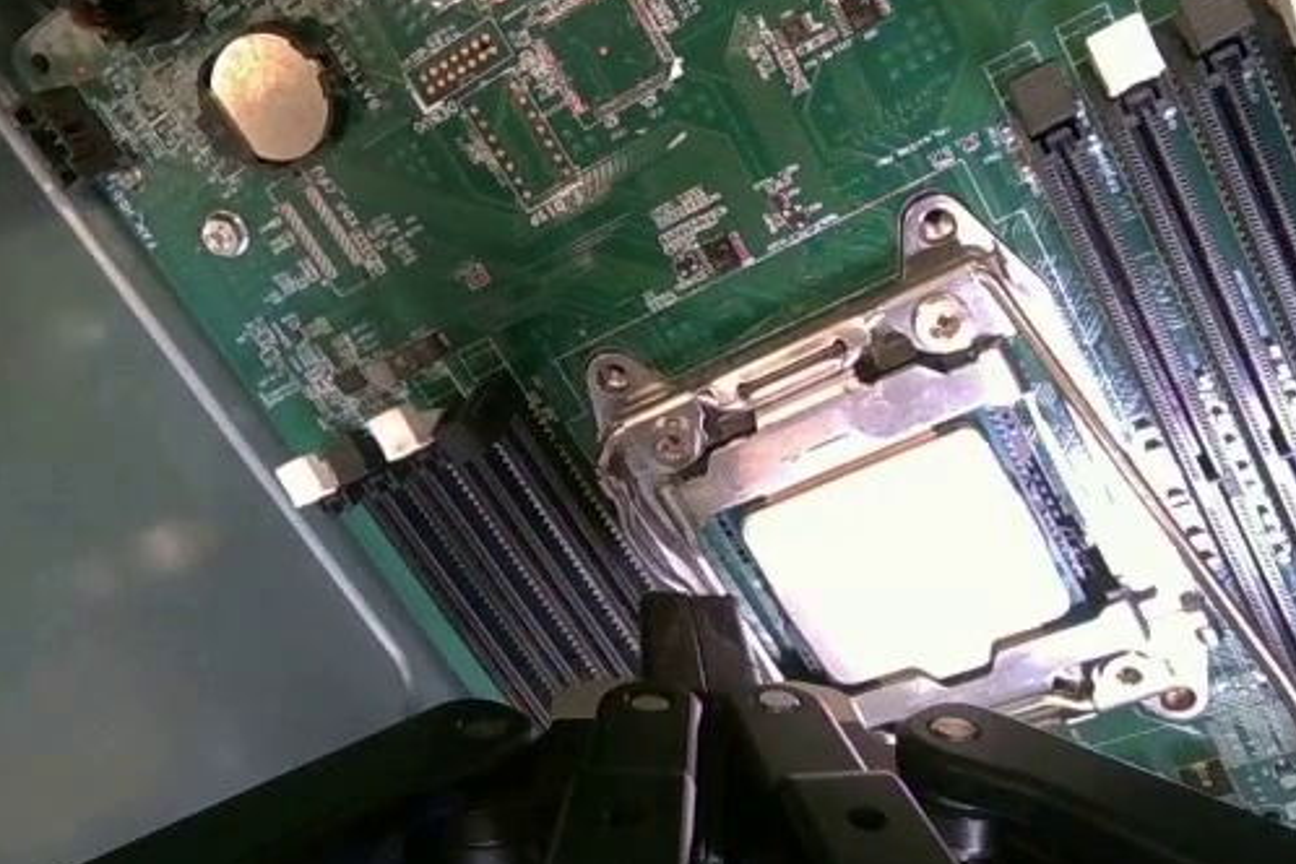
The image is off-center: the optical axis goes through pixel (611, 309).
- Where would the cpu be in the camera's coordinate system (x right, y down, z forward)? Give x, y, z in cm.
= 4.8, 3.8, 16.3
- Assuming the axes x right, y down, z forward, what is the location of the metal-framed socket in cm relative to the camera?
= 4.8, 2.3, 15.7
